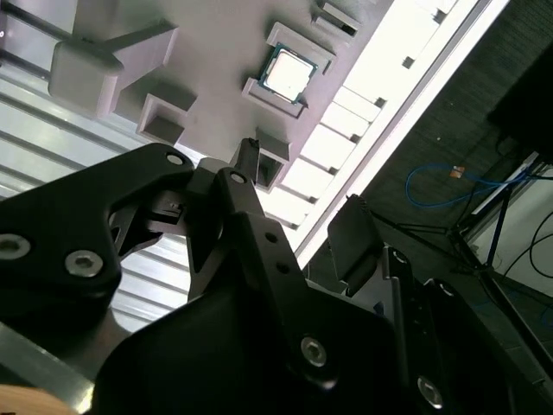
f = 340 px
Question: If you stretched a string from point 181,271 straight to point 434,90, how long would it be?
Answer: About 34.4 cm.

Question: Checking: how far is point 434,90 from my camera right now?
Answer: About 30.7 cm.

Question: I need to know: is point 546,201 over 200 cm from the camera? (yes/no)
Answer: No.

